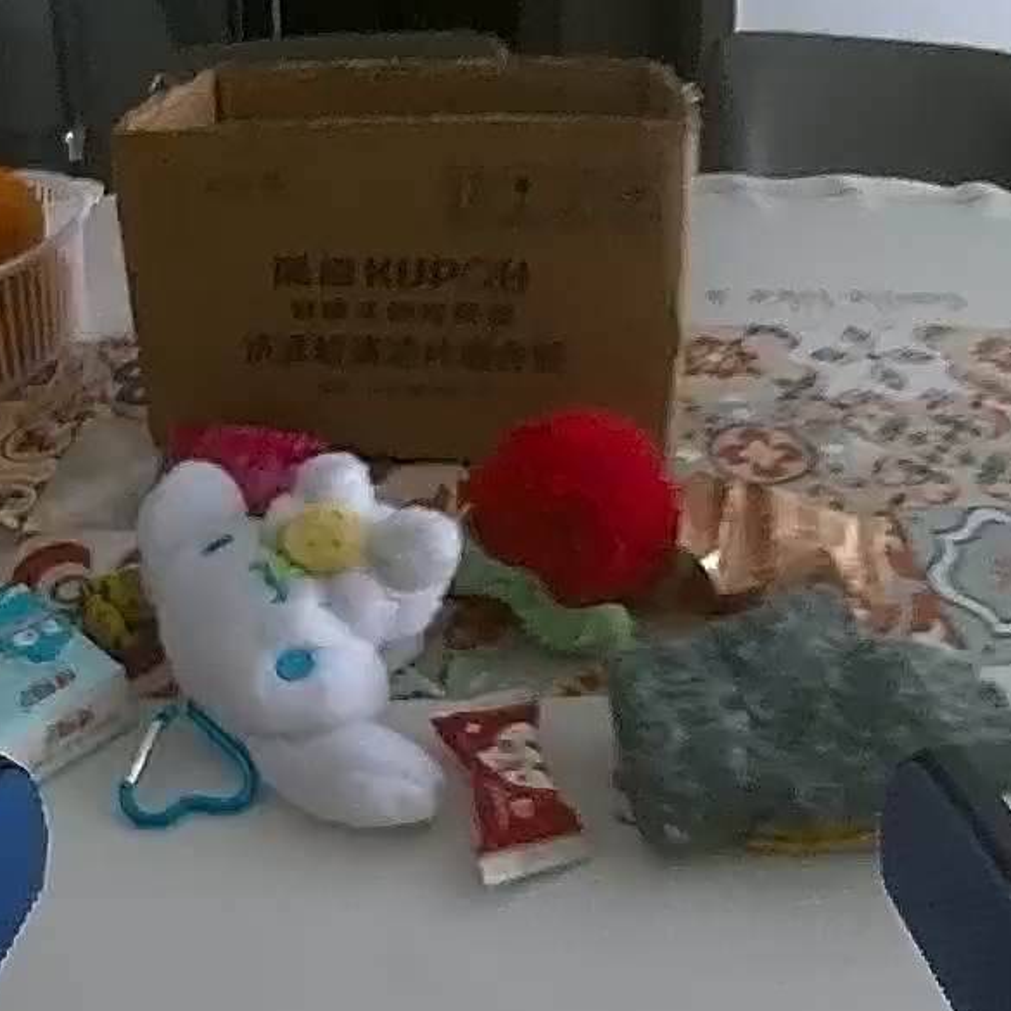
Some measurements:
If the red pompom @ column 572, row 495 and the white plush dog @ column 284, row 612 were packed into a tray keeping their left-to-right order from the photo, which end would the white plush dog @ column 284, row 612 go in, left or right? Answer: left
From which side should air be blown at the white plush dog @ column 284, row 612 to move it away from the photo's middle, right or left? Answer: right
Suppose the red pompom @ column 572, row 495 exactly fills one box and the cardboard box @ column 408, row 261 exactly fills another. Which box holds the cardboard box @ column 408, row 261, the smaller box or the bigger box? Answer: the bigger box
